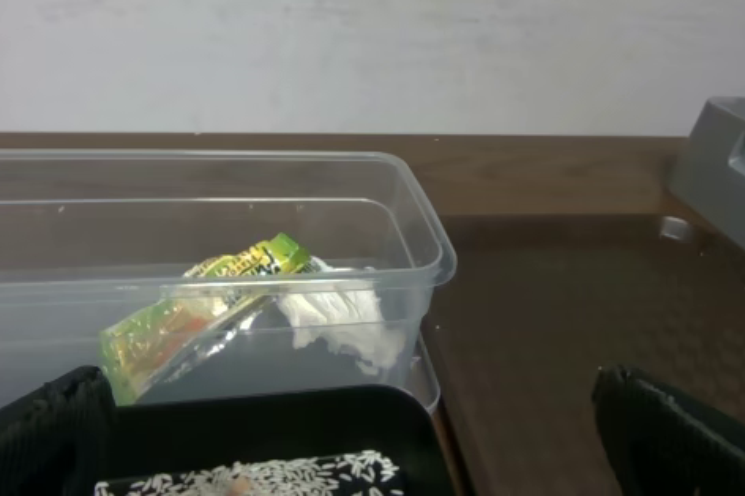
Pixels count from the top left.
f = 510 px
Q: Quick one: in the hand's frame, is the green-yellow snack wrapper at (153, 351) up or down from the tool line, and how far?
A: Down: 9.3 cm.
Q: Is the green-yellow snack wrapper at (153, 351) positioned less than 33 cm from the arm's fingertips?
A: Yep.
